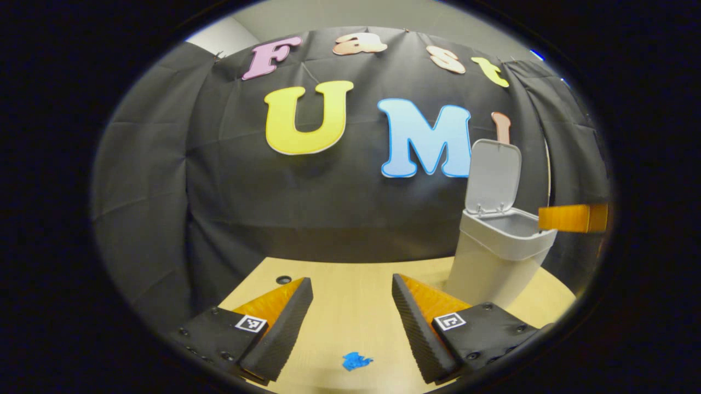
- For the spot at (x=368, y=330) and the spot at (x=328, y=236), which is farther from the camera?
- The spot at (x=328, y=236) is the more distant one.
- Depth to the spot at (x=397, y=242), please.
- It's 0.629 m away.
- Estimate the true distance between the spot at (x=368, y=330) and the spot at (x=203, y=166).
- I'd say 0.959 m.
- what depth is the spot at (x=318, y=249) at
- Roughly 0.648 m.
